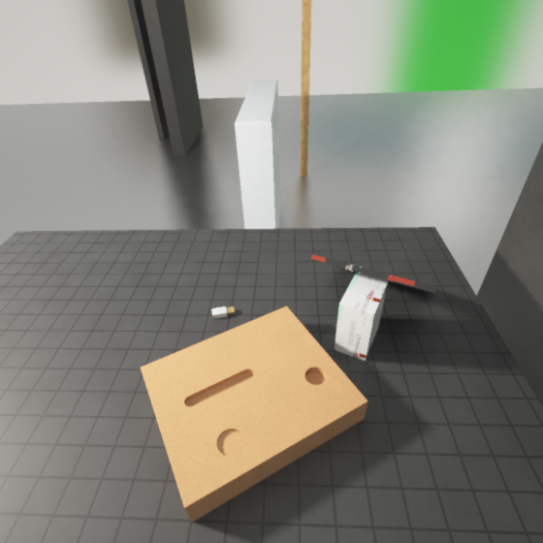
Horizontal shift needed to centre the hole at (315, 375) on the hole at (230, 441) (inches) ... 5
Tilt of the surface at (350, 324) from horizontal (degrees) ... 90
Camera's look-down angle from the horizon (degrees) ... 38
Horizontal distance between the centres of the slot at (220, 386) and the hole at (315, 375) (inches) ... 5
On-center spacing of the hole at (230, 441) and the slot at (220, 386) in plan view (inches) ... 3
